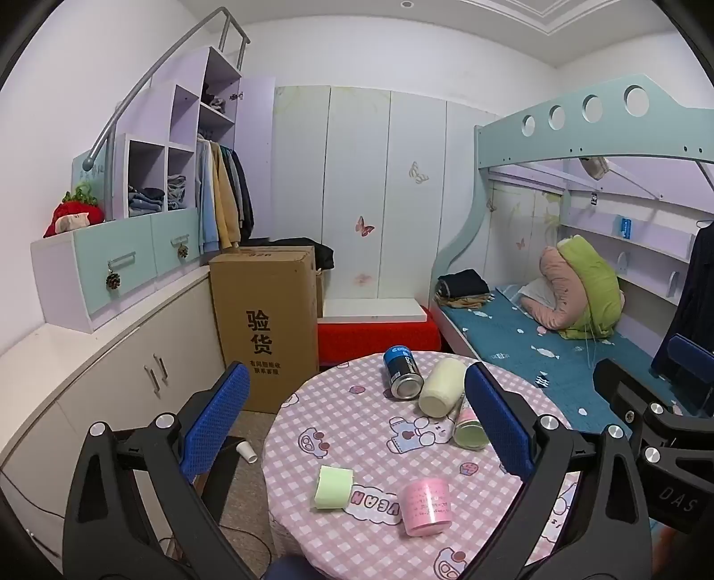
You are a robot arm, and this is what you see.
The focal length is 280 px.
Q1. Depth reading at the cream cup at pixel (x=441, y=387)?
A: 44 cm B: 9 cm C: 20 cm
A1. A: 44 cm

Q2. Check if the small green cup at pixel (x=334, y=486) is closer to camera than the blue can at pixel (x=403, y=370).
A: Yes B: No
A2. A: Yes

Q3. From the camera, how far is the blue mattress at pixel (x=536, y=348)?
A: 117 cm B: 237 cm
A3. A: 117 cm

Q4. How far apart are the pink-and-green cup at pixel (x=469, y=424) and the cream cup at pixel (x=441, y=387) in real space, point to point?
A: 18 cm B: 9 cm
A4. B: 9 cm

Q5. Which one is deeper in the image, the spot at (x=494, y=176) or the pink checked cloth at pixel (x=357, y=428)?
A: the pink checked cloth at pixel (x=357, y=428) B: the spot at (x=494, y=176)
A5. B: the spot at (x=494, y=176)

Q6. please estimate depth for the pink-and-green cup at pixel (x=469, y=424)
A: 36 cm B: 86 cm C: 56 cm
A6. A: 36 cm

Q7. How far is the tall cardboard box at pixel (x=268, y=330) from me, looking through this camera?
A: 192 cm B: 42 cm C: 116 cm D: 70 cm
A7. C: 116 cm

